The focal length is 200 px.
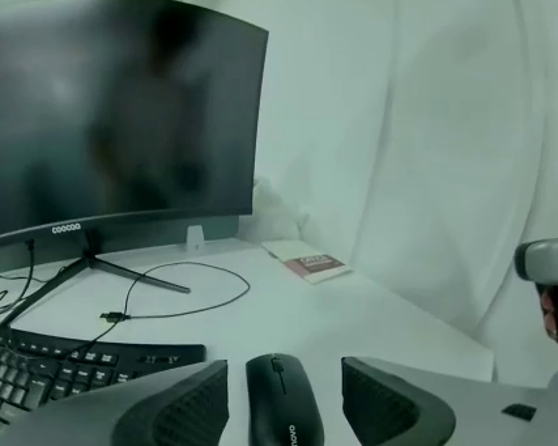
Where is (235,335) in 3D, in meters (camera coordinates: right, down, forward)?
(-0.055, 0.137, 0.214)

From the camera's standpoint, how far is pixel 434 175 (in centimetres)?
32.6

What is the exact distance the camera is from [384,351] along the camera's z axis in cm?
20.9

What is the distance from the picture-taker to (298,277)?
1.243ft

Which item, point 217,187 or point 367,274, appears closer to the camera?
point 217,187

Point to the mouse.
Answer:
(286, 413)

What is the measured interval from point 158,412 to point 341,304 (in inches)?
12.65

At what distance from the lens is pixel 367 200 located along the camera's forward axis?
447mm

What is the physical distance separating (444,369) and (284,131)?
784mm

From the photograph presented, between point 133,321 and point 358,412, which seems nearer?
point 358,412

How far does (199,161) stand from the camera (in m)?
0.307

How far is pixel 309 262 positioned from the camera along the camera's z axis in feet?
1.458

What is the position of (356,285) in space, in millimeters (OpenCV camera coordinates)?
(161, 126, 377)

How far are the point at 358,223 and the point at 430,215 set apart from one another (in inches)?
6.63

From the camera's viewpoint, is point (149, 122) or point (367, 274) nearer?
point (149, 122)

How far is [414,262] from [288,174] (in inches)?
19.21

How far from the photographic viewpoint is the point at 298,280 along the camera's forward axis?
37.0 centimetres

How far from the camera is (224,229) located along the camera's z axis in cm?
48.2
